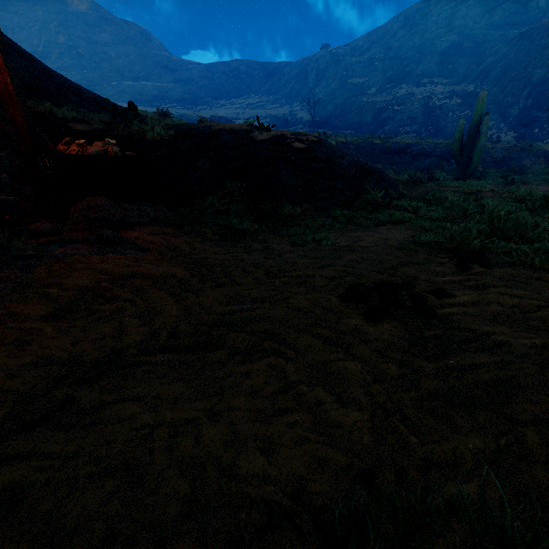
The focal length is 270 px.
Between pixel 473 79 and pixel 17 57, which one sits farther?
pixel 473 79

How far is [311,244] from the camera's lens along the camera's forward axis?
13.0 feet

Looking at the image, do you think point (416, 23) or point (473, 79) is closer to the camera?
point (473, 79)

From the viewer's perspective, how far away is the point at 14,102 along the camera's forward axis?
4.41 metres

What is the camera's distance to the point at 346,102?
54.2 m

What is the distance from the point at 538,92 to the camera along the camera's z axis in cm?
3503

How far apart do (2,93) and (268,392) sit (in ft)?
20.6

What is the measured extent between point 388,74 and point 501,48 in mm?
18656

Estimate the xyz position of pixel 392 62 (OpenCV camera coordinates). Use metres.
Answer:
(26.24, -47.23, 61.06)

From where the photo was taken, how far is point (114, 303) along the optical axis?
221 centimetres

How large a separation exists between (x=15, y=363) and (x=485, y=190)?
429 inches

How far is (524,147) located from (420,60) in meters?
51.6

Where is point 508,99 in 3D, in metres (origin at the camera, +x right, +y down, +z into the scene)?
(31.85, -23.90, 37.41)

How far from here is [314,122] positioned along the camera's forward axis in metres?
55.6

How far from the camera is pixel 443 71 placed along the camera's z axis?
5362cm

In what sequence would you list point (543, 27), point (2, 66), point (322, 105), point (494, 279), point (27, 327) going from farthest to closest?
point (322, 105)
point (543, 27)
point (2, 66)
point (494, 279)
point (27, 327)

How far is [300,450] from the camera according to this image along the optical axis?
99cm

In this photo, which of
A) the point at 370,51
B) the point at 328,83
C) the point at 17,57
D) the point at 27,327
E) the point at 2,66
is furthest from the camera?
the point at 370,51

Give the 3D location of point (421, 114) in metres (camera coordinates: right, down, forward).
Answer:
(22.49, -24.46, 41.97)

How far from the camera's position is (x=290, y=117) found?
6112cm

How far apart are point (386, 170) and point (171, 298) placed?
2041 cm

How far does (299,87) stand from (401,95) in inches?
1480

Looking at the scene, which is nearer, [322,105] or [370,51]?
[322,105]
